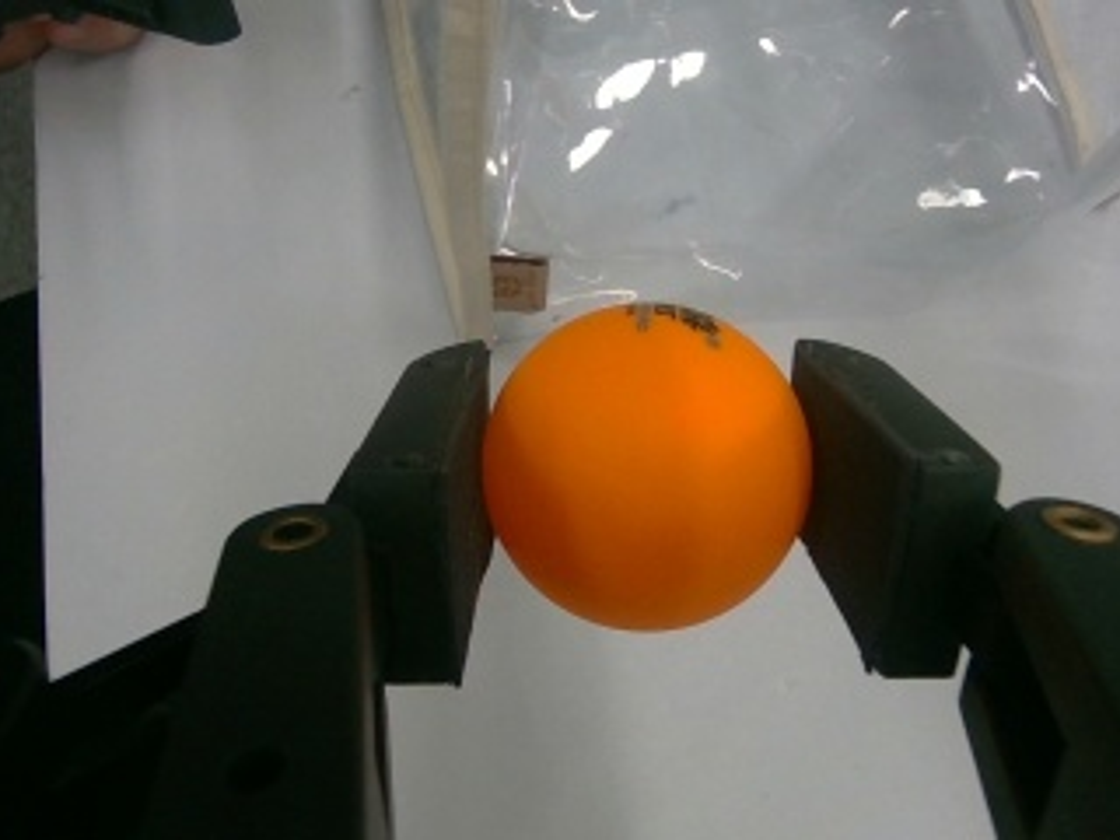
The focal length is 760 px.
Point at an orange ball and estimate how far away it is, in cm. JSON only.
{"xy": [645, 435], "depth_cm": 9.0}
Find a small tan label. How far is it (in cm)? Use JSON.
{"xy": [519, 271], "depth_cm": 22.6}
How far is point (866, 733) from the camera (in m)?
0.241
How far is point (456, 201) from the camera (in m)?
0.194
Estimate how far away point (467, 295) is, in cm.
23.9
